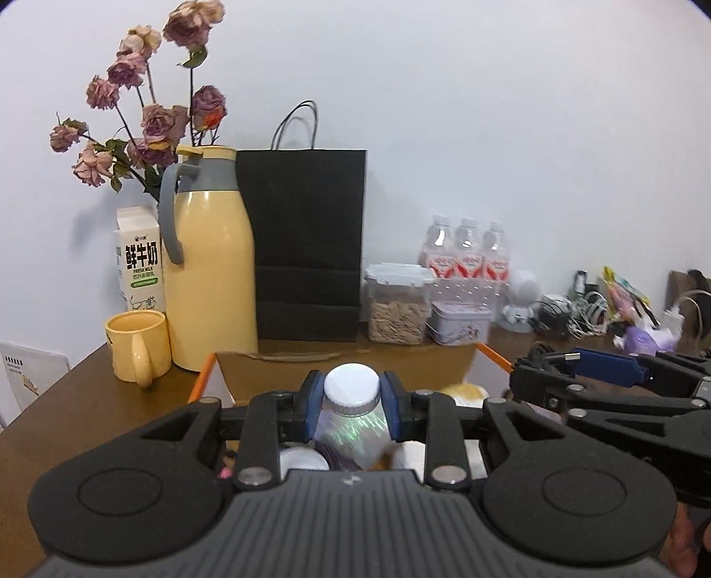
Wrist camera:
Query: how far is pixel [275, 436] from pixel [611, 214] in real life
I need it in cm.
Result: 95.7 cm
Query: Need depth of pixel [275, 436] from the camera. I need it in cm.
Result: 7.5 cm
Query: How far apart are pixel [304, 436] and pixel [163, 336] in real space, point to point? I need it in cm.
Result: 39.9 cm
Query: What is the depth value of pixel [102, 299]? I need it in cm.
Result: 63.8 cm
